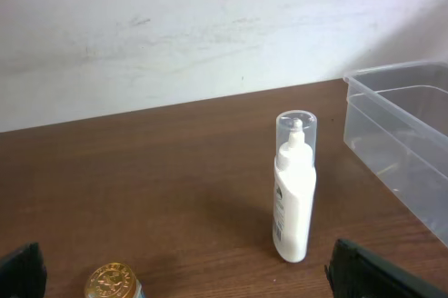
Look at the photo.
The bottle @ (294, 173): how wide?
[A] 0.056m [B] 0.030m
[B]

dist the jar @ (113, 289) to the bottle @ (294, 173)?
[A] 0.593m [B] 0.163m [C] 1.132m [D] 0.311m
[B]

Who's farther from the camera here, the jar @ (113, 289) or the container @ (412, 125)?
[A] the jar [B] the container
[B]

